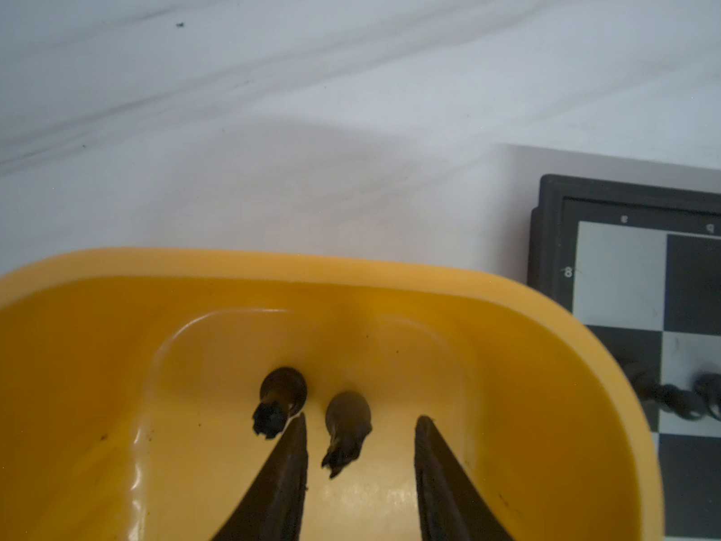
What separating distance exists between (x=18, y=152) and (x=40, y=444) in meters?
0.109

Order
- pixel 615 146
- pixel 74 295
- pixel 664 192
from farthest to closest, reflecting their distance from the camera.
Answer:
pixel 615 146
pixel 664 192
pixel 74 295

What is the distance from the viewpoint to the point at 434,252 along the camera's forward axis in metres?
0.130

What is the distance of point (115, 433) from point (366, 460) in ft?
0.304

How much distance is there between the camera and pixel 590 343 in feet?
0.217

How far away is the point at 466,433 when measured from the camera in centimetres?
12.5

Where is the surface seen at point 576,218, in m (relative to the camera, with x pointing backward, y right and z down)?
(-0.113, 0.081, -0.018)

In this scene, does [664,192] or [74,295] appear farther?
[664,192]

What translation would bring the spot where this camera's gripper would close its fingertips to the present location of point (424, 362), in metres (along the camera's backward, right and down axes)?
(-0.030, 0.027, -0.013)

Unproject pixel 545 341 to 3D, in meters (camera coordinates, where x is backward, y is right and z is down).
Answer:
(-0.072, 0.044, 0.016)

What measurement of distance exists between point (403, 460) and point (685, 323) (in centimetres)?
12.0

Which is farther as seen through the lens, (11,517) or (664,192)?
(664,192)

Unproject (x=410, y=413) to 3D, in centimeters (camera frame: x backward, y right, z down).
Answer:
(-12.5, 2.1, 5.4)

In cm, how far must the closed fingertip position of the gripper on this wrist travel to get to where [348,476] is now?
4.1

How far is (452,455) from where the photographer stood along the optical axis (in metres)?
0.076

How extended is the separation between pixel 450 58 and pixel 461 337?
0.113 m

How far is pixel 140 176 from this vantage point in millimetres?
124

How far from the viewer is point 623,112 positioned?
0.447 ft

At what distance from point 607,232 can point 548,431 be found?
73 millimetres

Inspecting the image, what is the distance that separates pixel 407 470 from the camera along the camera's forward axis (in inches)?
4.91

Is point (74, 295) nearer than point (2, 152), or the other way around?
point (74, 295)

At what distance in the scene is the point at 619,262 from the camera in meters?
0.114

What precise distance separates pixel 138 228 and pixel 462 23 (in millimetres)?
162

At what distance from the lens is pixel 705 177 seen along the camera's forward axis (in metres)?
0.138

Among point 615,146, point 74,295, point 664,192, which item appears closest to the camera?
point 74,295

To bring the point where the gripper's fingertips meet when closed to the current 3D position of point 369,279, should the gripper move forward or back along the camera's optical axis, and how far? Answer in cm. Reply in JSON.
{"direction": "back", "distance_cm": 3.2}

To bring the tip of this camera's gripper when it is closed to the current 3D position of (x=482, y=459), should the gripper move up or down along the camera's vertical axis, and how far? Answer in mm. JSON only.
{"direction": "down", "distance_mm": 22}
